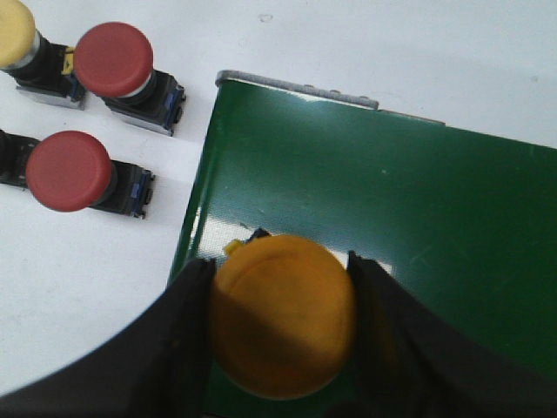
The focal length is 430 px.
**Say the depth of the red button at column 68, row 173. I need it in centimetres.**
about 19.6 centimetres

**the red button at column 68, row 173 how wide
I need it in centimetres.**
about 3.8 centimetres

